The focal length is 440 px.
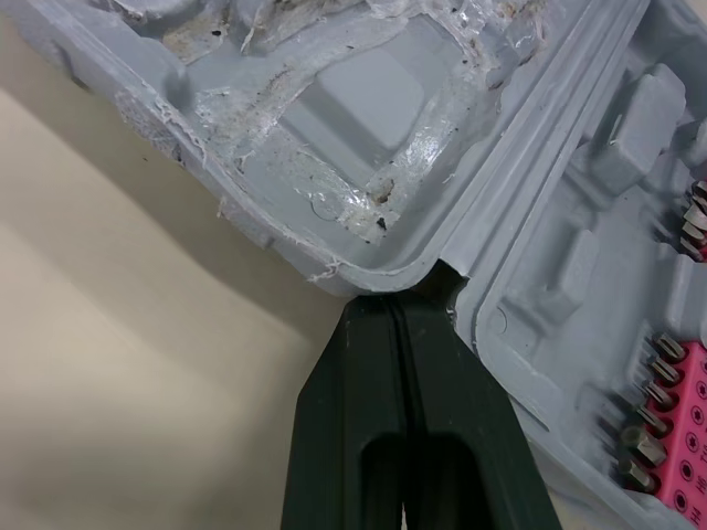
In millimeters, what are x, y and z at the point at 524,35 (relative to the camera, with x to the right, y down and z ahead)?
(58, -77, 143)

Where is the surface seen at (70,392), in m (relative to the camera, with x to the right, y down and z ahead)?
(-0.049, 0.022, 0.076)

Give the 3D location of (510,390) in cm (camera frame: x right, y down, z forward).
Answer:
(3.2, 2.5, 8.6)

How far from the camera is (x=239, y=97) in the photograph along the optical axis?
0.098 meters

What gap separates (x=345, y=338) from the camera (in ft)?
0.241

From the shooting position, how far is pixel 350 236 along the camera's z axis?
0.099 m

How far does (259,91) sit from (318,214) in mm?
32

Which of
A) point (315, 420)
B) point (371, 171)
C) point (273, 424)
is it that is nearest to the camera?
point (315, 420)

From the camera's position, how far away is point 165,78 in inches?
3.27

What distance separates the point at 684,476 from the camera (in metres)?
0.102

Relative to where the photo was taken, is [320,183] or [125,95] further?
[320,183]

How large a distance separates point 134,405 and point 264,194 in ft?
0.159

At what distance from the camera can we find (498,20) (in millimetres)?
143

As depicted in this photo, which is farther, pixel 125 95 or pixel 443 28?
pixel 443 28

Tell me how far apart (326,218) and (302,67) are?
0.039m

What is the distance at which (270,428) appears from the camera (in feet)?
0.284

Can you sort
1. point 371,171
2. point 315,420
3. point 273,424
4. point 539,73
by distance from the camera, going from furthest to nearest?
point 539,73
point 371,171
point 273,424
point 315,420

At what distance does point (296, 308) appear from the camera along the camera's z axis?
0.096 metres

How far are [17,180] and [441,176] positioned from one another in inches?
3.58

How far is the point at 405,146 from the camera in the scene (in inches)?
4.48

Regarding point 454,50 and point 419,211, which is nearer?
point 419,211

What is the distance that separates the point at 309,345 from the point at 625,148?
0.376 ft

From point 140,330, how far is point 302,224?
0.127 feet
